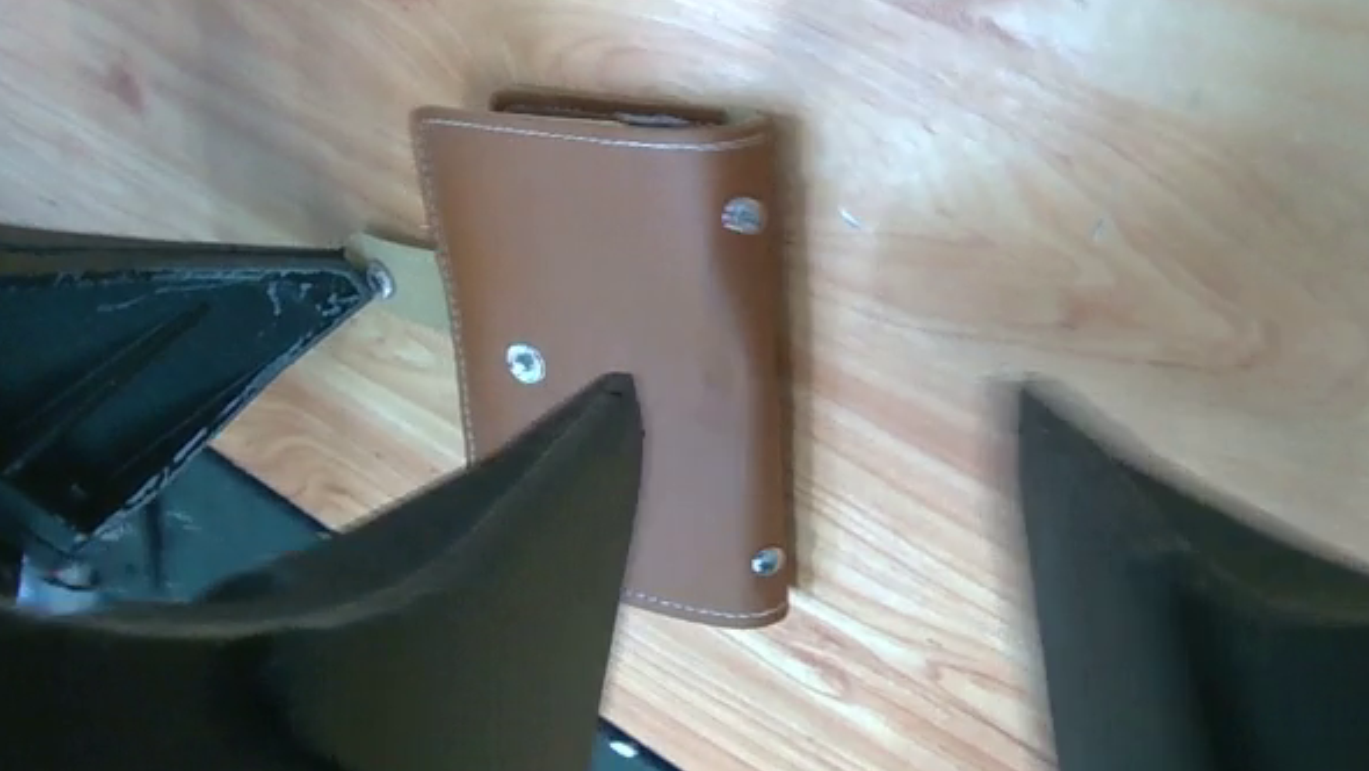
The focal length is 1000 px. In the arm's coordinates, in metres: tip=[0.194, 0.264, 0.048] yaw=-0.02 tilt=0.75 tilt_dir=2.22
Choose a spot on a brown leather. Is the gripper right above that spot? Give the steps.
Brown leather: at (604, 272)
Spot straight below the gripper: (901, 325)
Gap right in the image ≈ -0.053 m
Gap up in the image ≈ 0.008 m
Image right, in the arm's axes = (cos(yaw), sin(yaw)) = (cos(-0.02), sin(-0.02)) = (1.000, -0.020)
Image up, in the arm's axes = (-sin(yaw), cos(yaw)) = (0.020, 1.000)
Move = gap right * image right + gap up * image up = -0.053 * (1.000, -0.020) + 0.008 * (0.020, 1.000) = (-0.053, 0.009) m
New position = tip + move = (0.194, 0.264) + (-0.053, 0.009) = (0.141, 0.273) m
Distance to move = sqrt((-0.053)^2 + 0.009^2) = 0.054 m
Lined up (within 0.02 m)? 0.054 >= 0.02, so no
